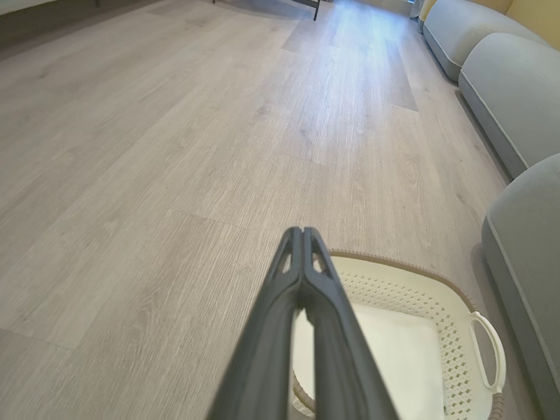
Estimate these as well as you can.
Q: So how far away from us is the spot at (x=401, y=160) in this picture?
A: About 38.0 in.
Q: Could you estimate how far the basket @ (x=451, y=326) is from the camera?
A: About 17.7 in.
